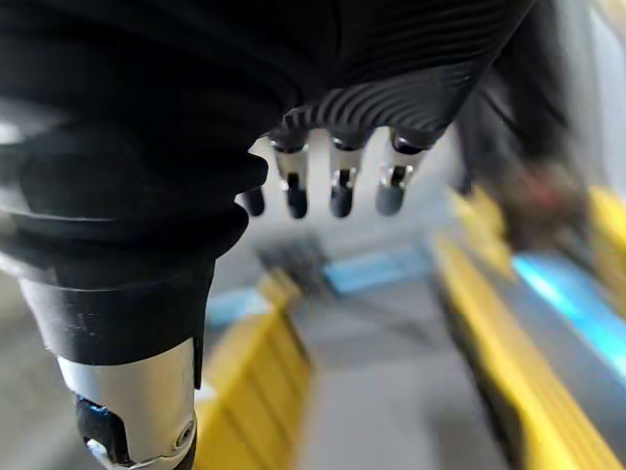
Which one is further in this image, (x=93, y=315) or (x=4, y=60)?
(x=93, y=315)

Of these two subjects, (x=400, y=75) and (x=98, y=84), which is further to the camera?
(x=400, y=75)

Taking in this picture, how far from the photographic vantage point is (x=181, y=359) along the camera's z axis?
85 millimetres

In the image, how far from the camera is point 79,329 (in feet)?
0.214

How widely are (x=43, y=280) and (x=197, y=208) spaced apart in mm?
31

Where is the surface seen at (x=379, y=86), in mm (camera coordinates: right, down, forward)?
(17, -38, 81)

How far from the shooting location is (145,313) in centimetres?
6.9

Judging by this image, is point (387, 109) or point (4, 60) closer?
point (4, 60)

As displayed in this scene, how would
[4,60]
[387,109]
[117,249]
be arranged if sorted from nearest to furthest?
1. [4,60]
2. [117,249]
3. [387,109]

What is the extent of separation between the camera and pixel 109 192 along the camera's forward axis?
50mm

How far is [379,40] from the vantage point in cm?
6.2

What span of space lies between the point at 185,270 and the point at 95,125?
3.2 cm

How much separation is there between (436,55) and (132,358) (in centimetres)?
10.4

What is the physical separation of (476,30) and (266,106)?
4.9 centimetres

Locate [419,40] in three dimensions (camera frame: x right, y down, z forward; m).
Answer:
(0.022, -0.041, 0.067)

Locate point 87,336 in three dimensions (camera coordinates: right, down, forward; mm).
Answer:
(-52, 23, 67)

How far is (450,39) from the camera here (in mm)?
70

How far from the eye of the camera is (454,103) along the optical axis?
9.2 centimetres

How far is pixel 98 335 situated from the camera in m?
0.067

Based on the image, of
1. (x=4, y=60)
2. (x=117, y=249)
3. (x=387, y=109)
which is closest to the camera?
(x=4, y=60)

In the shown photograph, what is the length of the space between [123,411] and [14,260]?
0.053 metres

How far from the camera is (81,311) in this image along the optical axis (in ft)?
0.206

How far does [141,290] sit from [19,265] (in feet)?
0.069
